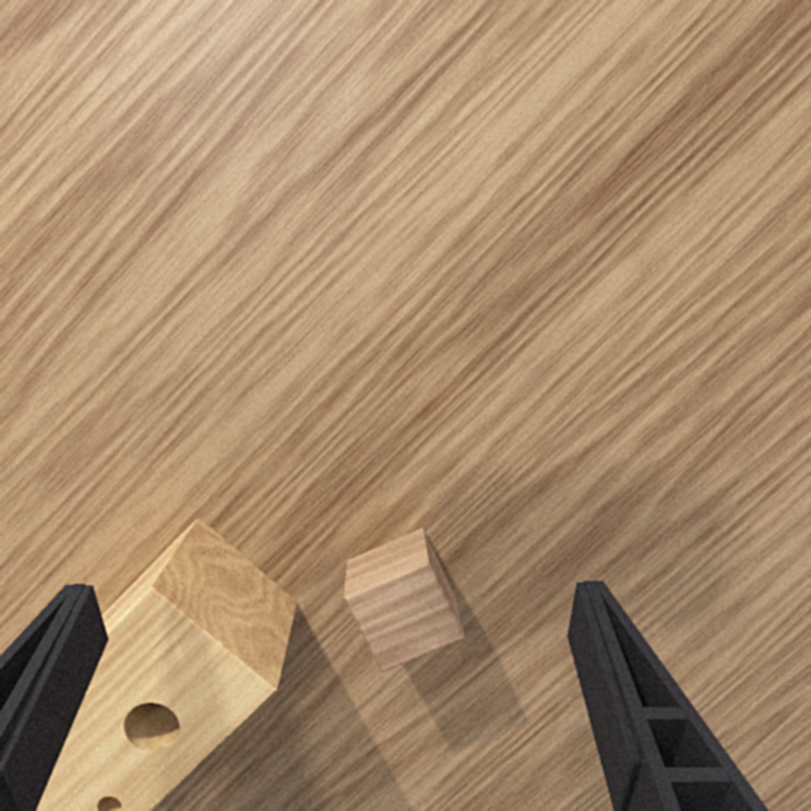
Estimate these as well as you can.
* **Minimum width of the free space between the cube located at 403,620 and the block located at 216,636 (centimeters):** 2cm
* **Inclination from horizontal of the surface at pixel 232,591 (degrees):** 90°
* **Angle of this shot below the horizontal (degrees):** 78°
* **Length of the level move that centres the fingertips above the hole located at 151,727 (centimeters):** 7cm
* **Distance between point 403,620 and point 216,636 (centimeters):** 5cm
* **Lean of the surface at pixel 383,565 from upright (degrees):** 0°
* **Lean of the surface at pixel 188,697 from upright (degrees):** 90°
